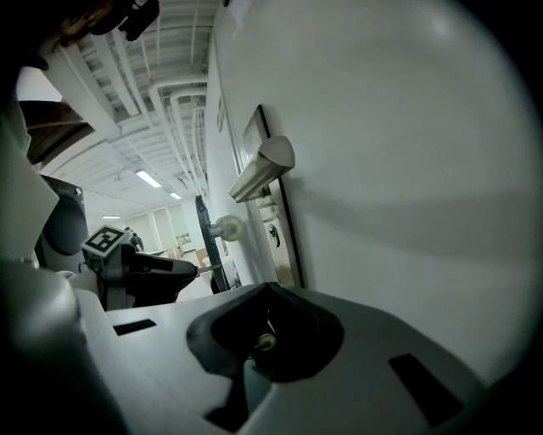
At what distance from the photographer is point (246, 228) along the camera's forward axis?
0.564m

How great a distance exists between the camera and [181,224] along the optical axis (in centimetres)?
456.9

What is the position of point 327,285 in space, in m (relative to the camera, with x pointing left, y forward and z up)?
(-0.072, 0.143, -0.081)

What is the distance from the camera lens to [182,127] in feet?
3.889

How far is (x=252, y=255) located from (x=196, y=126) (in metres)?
1.769

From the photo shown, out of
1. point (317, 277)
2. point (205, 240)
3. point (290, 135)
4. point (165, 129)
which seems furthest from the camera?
point (165, 129)

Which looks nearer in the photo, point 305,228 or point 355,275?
point 355,275

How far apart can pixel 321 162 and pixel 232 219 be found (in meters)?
0.496

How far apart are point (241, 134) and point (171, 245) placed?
5.772 meters

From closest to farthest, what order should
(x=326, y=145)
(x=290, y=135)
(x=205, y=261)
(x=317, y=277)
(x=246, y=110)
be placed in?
(x=326, y=145), (x=290, y=135), (x=317, y=277), (x=246, y=110), (x=205, y=261)

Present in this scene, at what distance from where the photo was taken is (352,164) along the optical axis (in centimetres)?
8.4

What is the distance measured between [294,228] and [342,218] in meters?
0.078

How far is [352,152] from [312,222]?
83 millimetres

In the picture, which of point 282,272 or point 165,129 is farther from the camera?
point 165,129

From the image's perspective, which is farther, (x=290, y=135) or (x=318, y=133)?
(x=290, y=135)

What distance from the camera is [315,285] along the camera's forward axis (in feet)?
0.548

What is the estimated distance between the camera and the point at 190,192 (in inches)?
158.93

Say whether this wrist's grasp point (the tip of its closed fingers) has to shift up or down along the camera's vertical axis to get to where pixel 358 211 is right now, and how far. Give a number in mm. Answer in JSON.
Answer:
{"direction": "up", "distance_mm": 60}

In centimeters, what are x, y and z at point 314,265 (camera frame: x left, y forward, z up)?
(-5.8, 15.9, -6.0)

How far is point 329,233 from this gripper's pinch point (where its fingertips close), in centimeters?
8.0

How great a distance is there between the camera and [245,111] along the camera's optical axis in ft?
0.647

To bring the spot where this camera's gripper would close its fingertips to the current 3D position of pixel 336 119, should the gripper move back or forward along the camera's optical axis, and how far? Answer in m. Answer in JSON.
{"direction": "back", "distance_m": 0.027}

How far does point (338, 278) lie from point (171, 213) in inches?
232.56

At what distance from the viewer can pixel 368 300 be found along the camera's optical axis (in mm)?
94

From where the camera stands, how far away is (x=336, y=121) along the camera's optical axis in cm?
8.0

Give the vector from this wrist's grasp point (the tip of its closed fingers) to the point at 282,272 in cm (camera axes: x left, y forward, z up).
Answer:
(-3.0, 11.6, -4.2)

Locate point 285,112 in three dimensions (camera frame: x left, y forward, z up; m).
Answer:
(-0.017, 0.122, 0.124)
